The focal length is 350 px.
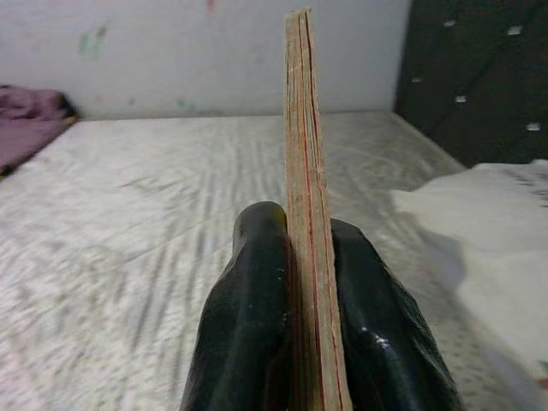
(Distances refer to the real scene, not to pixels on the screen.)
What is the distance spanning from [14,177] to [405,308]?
1156 millimetres

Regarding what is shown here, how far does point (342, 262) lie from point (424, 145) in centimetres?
115.8

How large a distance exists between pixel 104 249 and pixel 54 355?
0.764ft

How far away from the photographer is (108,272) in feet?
2.071

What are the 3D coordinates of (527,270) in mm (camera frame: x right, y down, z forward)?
(323, 84, 445)

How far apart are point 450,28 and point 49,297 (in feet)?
3.880

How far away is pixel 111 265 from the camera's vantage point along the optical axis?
0.649 meters

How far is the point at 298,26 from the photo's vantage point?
137mm

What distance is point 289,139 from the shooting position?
0.108 m

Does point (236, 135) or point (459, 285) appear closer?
point (459, 285)

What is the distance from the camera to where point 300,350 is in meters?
0.068

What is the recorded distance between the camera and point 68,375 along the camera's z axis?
465 millimetres

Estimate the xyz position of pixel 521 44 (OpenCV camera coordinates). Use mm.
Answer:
(545, -358, 774)

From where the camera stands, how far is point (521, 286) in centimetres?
43.8

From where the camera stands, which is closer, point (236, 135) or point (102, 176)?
point (102, 176)

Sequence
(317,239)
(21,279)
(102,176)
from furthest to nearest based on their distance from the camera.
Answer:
(102,176) → (21,279) → (317,239)

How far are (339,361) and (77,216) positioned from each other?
33.86 inches

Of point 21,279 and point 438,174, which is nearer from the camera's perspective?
point 21,279

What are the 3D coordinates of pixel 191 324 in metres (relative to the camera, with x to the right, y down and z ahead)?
(-0.129, 0.183, 0.533)

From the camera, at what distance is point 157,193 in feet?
2.848

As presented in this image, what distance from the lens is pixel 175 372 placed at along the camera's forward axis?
468mm

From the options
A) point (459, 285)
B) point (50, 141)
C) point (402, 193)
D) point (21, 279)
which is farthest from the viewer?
point (50, 141)

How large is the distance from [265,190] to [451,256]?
46.5 cm
